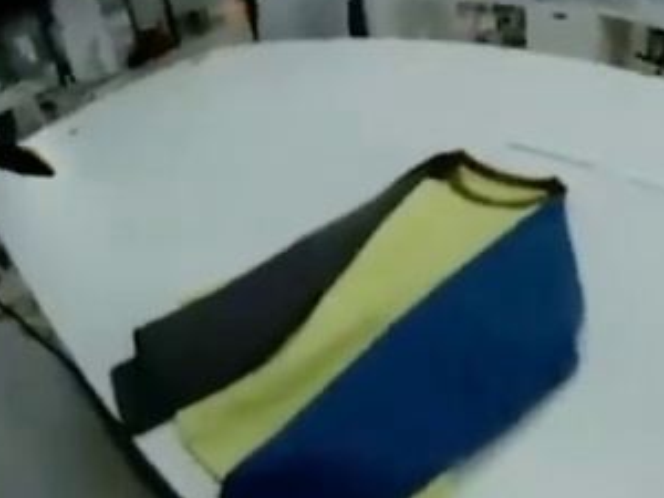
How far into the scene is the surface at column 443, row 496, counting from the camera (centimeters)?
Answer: Somewhere near 22.9 cm.
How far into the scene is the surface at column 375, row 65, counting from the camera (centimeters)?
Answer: Somewhere near 108.7 cm.
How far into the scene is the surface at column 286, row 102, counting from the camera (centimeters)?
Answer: Somewhere near 93.5 cm.
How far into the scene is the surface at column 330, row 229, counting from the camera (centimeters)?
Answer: Somewhere near 47.5 cm.
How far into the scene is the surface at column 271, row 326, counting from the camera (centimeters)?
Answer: Somewhere near 37.3 cm.
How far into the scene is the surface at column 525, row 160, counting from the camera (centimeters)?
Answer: Somewhere near 56.3 cm.
